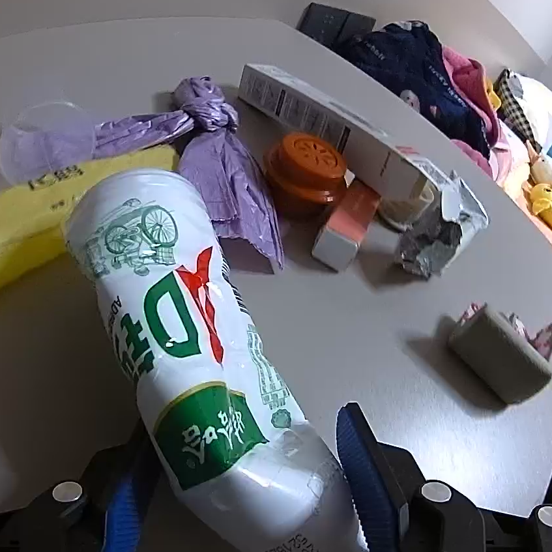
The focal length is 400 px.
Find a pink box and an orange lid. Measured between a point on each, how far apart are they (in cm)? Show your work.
Pink box: at (343, 222), depth ~ 18.2 cm
Orange lid: at (304, 163), depth ~ 17.7 cm
Offset across the image ~ 3.3 cm
Depth offset = 18.2 - 17.7 = 0.5 cm
Distance = sqrt(offset across the image**2 + depth offset**2) = sqrt(3.3**2 + 0.5**2) = 3.3 cm
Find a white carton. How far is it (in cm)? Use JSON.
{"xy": [317, 111], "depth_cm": 21.0}
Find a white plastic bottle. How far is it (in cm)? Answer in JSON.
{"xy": [201, 352], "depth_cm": 9.1}
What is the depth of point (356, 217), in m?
0.188
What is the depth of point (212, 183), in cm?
16.8
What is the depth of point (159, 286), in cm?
9.4
